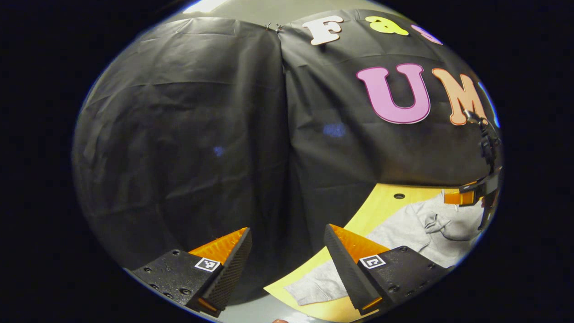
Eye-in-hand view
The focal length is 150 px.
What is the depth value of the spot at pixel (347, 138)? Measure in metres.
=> 0.648
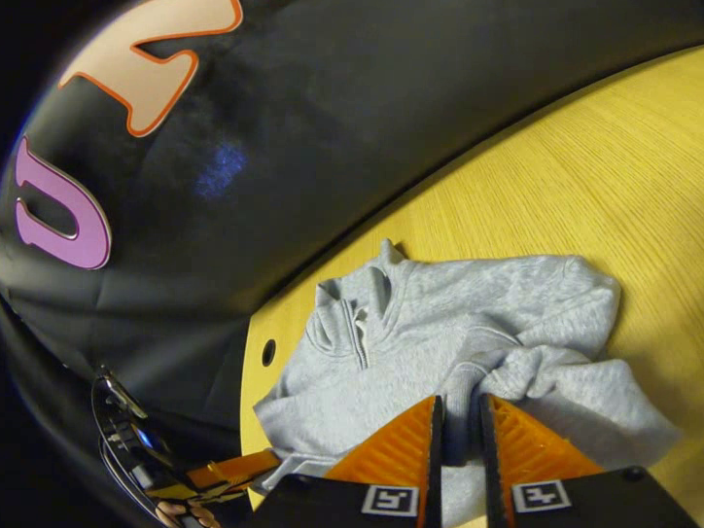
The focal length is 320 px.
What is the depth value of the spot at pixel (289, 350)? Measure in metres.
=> 0.467
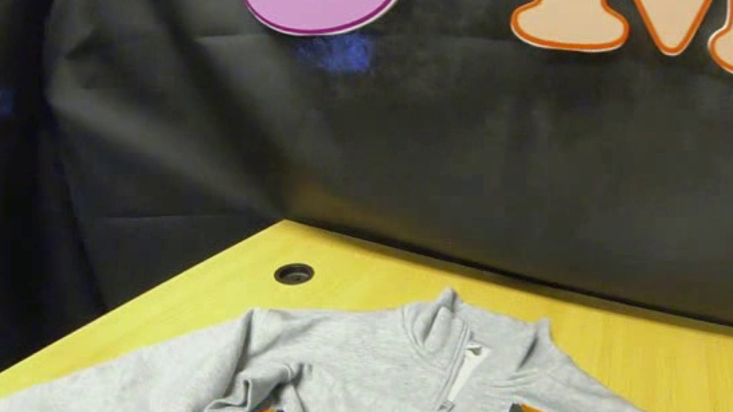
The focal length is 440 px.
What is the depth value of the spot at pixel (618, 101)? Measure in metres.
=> 0.381
